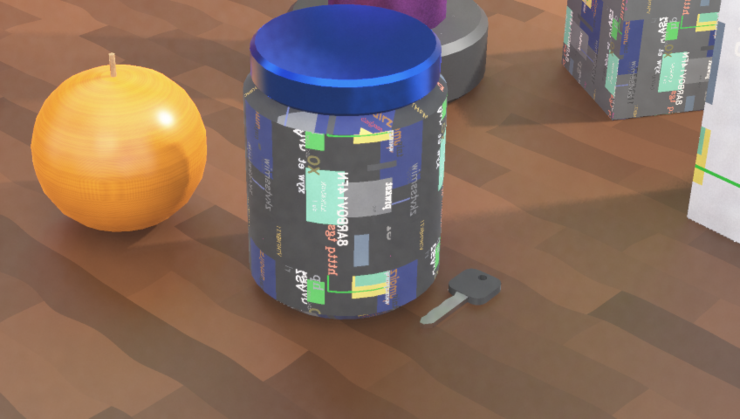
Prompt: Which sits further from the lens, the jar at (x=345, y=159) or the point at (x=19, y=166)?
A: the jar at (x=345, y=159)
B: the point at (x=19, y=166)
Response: B

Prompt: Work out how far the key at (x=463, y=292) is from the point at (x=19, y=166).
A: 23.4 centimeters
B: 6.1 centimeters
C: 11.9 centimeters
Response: A

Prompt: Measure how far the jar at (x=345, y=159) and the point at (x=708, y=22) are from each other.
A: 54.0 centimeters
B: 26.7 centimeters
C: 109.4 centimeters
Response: B

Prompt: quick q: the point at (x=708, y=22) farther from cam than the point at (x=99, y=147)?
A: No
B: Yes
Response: B

